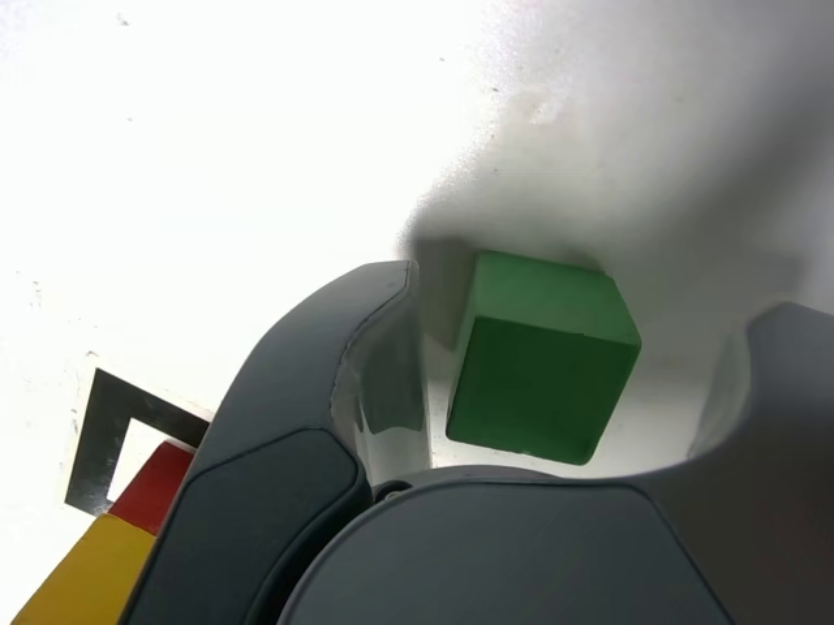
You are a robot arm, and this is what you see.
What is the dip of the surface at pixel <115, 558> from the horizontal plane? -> ~73°
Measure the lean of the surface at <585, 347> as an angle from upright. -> ~89°
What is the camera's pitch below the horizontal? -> ~60°
